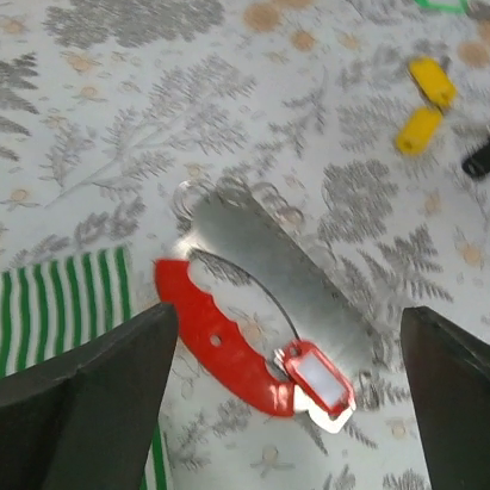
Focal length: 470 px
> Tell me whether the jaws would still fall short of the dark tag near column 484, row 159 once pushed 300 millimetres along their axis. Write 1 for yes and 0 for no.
0
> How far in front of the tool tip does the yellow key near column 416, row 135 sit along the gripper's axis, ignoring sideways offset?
202 millimetres
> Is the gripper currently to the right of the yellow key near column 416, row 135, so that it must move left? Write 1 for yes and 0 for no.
0
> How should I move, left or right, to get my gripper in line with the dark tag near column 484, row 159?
Right
